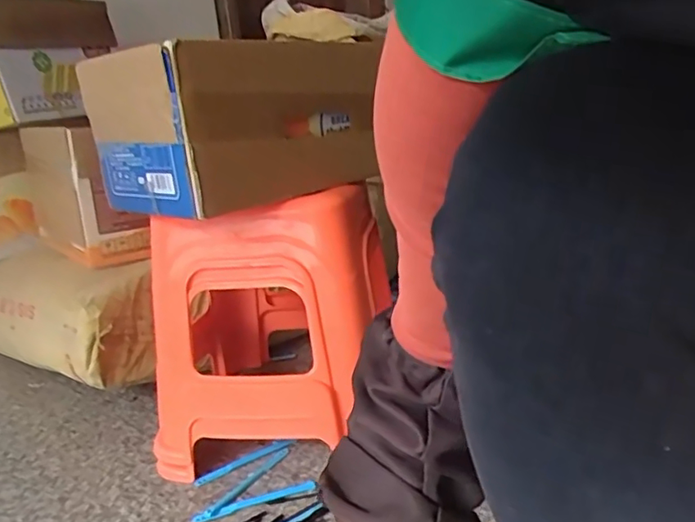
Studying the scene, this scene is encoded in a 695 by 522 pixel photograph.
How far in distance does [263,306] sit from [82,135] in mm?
386

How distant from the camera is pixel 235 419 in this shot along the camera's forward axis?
26.37 inches

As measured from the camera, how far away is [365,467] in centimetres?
37.5

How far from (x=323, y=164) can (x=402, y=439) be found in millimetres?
386

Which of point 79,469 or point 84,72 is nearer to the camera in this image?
point 84,72

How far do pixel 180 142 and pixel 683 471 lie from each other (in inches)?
18.83

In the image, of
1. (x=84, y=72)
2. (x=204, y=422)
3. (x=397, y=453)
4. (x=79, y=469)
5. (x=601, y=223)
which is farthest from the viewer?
(x=79, y=469)

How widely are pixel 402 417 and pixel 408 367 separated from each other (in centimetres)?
3.1

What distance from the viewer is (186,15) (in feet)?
4.931

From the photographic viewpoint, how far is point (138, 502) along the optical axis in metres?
0.674

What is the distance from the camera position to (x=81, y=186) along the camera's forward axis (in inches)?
33.81

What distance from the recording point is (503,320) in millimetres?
160

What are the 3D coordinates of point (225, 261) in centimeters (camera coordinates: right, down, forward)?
(-13.9, 0.0, 63.6)

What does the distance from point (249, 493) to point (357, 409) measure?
0.371m

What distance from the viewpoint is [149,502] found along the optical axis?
674 millimetres

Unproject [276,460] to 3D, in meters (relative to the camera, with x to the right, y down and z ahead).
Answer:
(-0.093, 0.261, 0.731)

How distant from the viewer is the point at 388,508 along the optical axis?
35.2 cm

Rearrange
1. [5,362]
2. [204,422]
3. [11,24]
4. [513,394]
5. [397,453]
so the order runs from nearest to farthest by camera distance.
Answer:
1. [513,394]
2. [397,453]
3. [204,422]
4. [11,24]
5. [5,362]

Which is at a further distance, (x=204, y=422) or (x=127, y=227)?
(x=127, y=227)

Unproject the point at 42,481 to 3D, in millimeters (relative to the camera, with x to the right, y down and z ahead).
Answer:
(-396, 286, 724)

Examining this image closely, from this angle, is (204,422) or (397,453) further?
(204,422)

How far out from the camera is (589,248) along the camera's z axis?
13.9cm

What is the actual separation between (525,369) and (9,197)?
1.181 m
